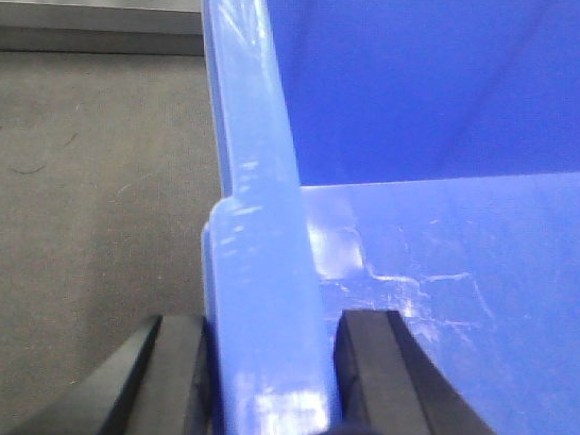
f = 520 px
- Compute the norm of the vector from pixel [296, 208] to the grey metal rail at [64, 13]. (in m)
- ~0.757 m
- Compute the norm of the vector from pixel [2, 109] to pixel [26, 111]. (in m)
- ~0.031 m
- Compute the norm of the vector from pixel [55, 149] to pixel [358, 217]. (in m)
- ~0.492 m
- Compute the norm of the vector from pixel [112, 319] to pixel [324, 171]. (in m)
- ~0.319 m
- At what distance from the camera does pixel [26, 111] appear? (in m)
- ~0.703 m
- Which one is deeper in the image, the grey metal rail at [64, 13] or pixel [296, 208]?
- the grey metal rail at [64, 13]
